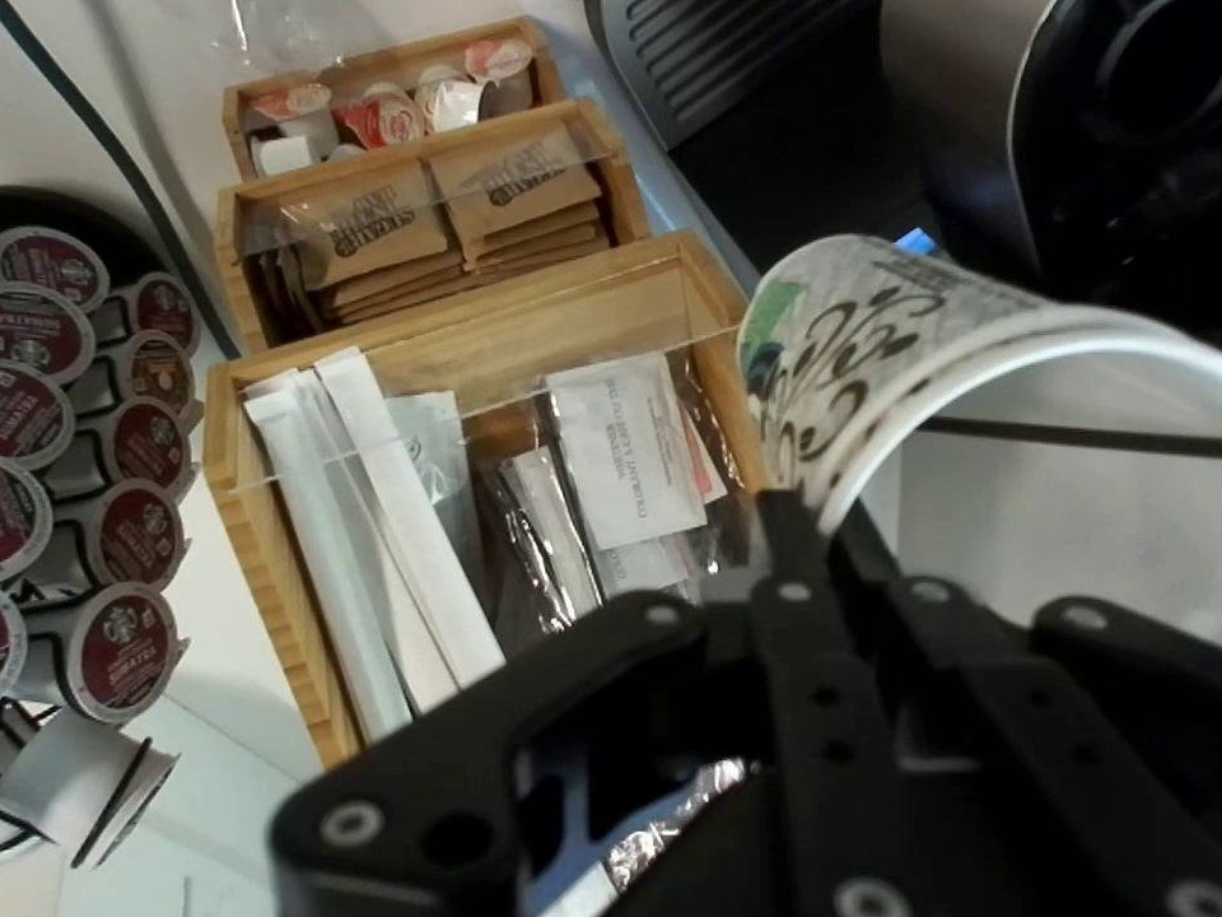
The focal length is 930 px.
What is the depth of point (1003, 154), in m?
0.32
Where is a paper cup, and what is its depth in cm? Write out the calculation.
Position in the image: (80, 785)
Endpoints: (33, 739), (136, 821)
Apparent size = √((136 - 33)² + (821 - 739)²) = 132 px
True size ≈ 4.6 cm
Depth = focal length · true size / apparent size = 930 · 4.6 / 132 = 32.4 cm
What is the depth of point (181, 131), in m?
0.50
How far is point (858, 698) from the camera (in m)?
0.10
